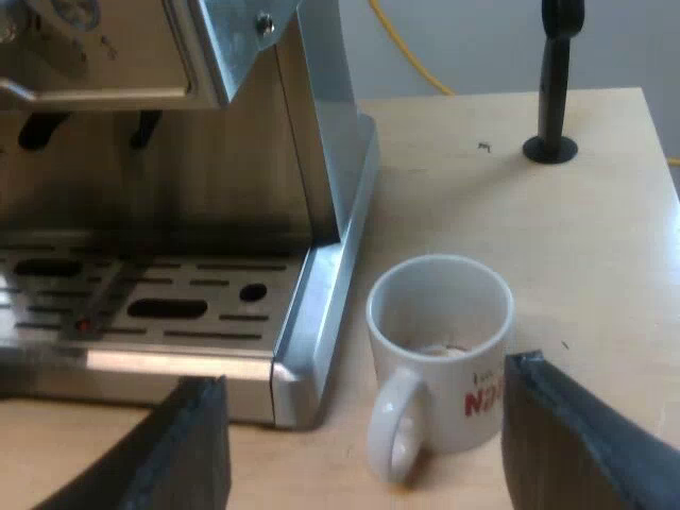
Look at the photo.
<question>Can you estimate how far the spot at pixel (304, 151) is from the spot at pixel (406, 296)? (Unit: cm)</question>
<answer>11.8 cm</answer>
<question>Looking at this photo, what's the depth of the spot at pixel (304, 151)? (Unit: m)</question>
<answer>0.429 m</answer>
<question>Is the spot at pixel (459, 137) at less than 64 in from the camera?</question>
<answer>yes</answer>
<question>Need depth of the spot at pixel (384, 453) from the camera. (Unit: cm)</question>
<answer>33.8 cm</answer>
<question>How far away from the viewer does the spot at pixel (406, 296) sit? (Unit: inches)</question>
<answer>15.8 in</answer>
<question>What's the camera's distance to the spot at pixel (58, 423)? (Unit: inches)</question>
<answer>17.7 in</answer>
